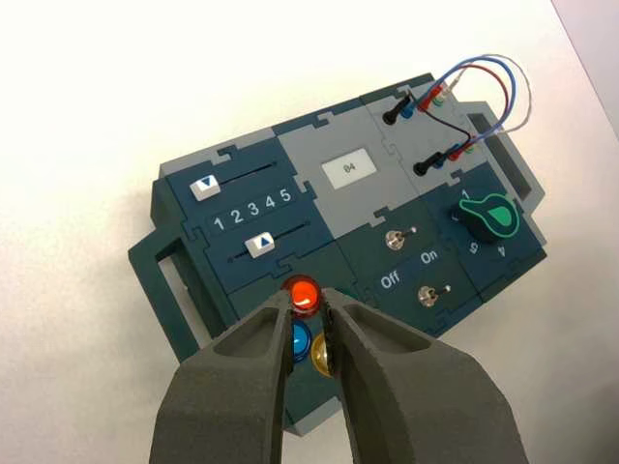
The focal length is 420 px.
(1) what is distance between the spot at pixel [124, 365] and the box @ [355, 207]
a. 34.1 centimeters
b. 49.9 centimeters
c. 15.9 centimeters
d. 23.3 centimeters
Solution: d. 23.3 centimeters
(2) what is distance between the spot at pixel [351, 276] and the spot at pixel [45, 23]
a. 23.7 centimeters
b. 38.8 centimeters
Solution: b. 38.8 centimeters
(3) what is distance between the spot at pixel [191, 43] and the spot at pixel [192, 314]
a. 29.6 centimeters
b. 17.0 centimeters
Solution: a. 29.6 centimeters
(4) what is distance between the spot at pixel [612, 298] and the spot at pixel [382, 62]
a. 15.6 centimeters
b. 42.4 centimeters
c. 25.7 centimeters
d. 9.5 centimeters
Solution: b. 42.4 centimeters
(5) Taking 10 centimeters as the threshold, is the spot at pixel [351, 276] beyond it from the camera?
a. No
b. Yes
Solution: b. Yes
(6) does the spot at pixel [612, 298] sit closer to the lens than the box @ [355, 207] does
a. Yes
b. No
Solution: b. No
